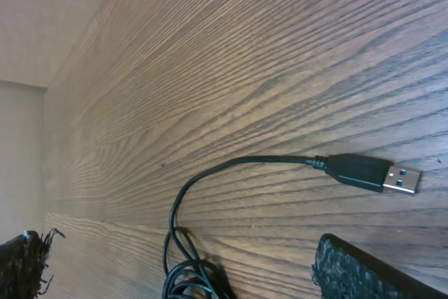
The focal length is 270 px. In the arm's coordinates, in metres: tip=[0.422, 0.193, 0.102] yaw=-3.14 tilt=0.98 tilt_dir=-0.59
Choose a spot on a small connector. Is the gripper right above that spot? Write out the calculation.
Small connector: pixel (370, 173)
Where the gripper would land: (327, 210)
Error right in the image ≈ 0.027 m
Error up in the image ≈ 0.024 m
Image right, in the arm's axes = (cos(yaw), sin(yaw)) = (cos(-3.14), sin(-3.14)) = (-1.000, -0.002)
Image up, in the arm's axes = (-sin(yaw), cos(yaw)) = (0.002, -1.000)
Move = error right × image right + error up × image up = 0.027 × (-1.000, -0.002) + 0.024 × (0.002, -1.000) = (-0.027, -0.024) m
Goal = tip + move = (0.422, 0.193) + (-0.027, -0.024) = (0.395, 0.169) m
Distance to move = √((-0.027)² + (-0.024)²) = 0.036 m
Lined up (within 0.02 m)? 0.036 ≥ 0.02, so no
